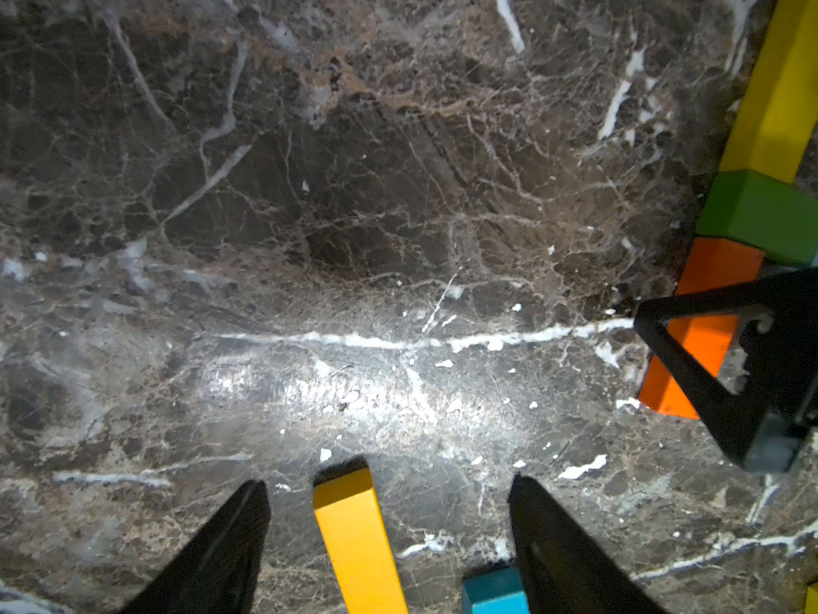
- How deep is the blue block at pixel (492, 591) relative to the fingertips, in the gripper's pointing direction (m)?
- about 0.04 m
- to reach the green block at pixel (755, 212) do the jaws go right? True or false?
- true
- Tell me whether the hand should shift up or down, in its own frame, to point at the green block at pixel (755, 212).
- up
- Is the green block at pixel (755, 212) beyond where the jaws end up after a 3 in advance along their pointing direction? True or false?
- true
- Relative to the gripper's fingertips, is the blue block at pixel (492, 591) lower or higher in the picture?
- lower
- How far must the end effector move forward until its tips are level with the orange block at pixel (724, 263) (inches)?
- about 4 in
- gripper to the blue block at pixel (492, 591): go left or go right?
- right
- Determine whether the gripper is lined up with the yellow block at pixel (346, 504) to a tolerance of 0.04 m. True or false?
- false
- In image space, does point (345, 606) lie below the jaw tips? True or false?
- true
